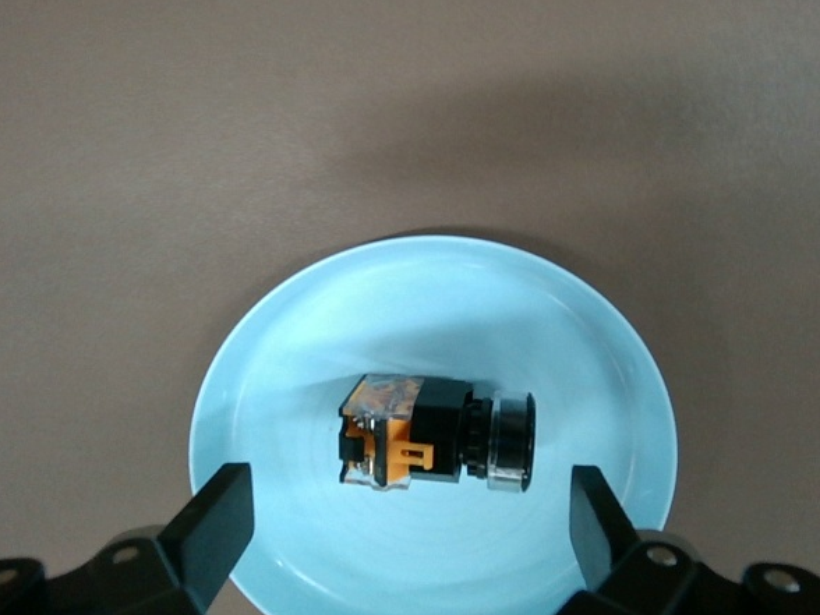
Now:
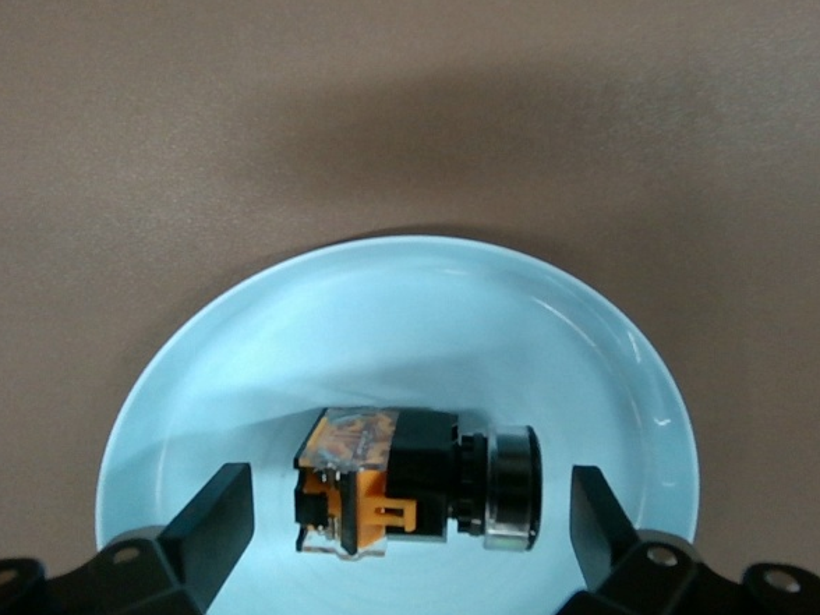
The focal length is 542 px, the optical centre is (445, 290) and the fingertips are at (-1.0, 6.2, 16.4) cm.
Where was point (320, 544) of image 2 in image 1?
[358, 478]
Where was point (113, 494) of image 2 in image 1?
[201, 436]
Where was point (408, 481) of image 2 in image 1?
[428, 431]
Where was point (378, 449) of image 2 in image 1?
[405, 405]
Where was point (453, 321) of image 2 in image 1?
[471, 306]
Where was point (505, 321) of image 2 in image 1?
[515, 307]
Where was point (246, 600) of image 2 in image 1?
[297, 523]
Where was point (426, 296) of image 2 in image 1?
[449, 285]
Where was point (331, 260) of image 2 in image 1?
[372, 254]
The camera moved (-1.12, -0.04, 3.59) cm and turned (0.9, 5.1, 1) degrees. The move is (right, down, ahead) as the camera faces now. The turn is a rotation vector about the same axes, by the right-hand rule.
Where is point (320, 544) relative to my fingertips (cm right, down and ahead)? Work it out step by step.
Same point in image 1: (358, 478)
Lens distortion: small
Without the rotation = (358, 478) rotated by (-0.9, -5.1, -1) degrees = (310, 493)
Disparity in y = 493 - 544 = -51 px
Pixels from centre = 493 - 290 = 203 px
Depth = (focal length · move down - pixels from centre · move ahead) / disparity = (542 · (-0.04) - 203 · 3.59) / (-51) = (-21.68 - 728.77) / (-51) = -750.45 / (-51) = 14.7 cm
Right of the camera = (x - centre x) · depth / focal length = (320 - 445) · 14.7 / 542 = -3.4 cm
Down from the camera = (y - centre y) · depth / focal length = (544 - 290) · 14.7 / 542 = 6.9 cm
From the fingertips = (right, down, depth) - fingertips = (-3.4, 6.9, 14.7) - (-1.0, 6.2, 16.4) = (-2.4, 0.7, -1.7) cm
Between the fingers? maybe
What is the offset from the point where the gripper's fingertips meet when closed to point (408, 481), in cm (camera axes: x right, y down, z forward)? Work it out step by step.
Same point in image 1: (428, 431)
Lens distortion: small
Without the rotation = (428, 431) rotated by (-0.9, -5.1, -1) degrees = (382, 442)
Disparity in y = 442 - 481 = -39 px
Pixels from centre = 442 - 290 = 152 px
Depth = (focal length · move down - pixels from centre · move ahead) / disparity = (542 · (-0.04) - 152 · 3.59) / (-39) = (-21.68 - 545.68) / (-39) = -567.36 / (-39) = 14.5 cm
Right of the camera = (x - centre x) · depth / focal length = (408 - 445) · 14.5 / 542 = -1.0 cm
Down from the camera = (y - centre y) · depth / focal length = (481 - 290) · 14.5 / 542 = 5.1 cm
From the fingertips = (right, down, depth) - fingertips = (-1.0, 5.1, 14.5) - (-1.0, 6.2, 16.4) = (0.0, -1.1, -1.9) cm
Between the fingers? maybe
